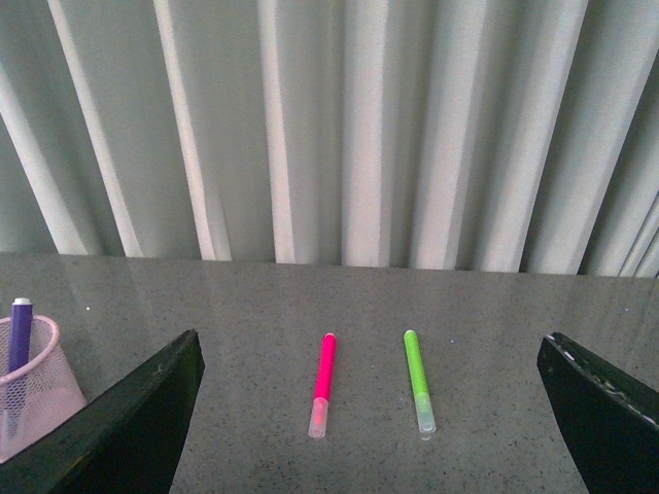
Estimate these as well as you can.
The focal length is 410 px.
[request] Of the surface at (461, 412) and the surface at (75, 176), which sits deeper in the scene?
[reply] The surface at (75, 176)
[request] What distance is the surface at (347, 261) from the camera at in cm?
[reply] About 68.5 cm
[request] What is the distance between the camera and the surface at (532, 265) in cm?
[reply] About 65.1 cm
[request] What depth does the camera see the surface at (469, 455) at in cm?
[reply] About 36.4 cm
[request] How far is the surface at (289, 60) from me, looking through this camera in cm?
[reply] About 51.7 cm
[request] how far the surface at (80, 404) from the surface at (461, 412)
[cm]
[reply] About 37.2 cm
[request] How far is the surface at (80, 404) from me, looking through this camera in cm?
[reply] About 39.2 cm
